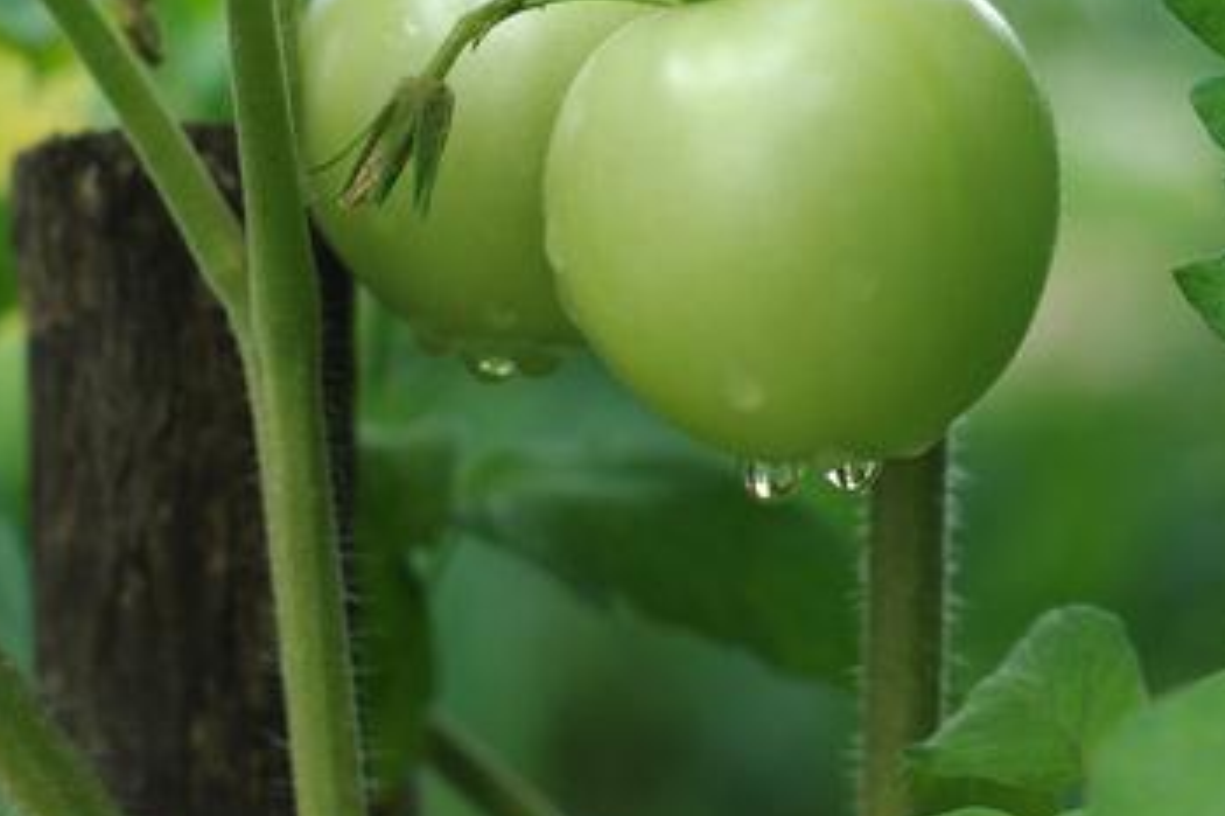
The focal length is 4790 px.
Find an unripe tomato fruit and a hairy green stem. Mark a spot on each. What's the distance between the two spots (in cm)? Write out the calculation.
Unripe tomato fruit: pixel (806, 208), depth ≈ 54.9 cm
Hairy green stem: pixel (99, 54), depth ≈ 58.4 cm
Offset across the image ≈ 8.9 cm
Depth offset = 58.4 − 54.9 = 3.5 cm
Total distance = √(offset across the image² + depth offset²) = √(8.9² + 3.5²) = 9.6 cm
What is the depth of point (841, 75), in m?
0.547
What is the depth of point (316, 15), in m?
0.608
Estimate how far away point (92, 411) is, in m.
0.671
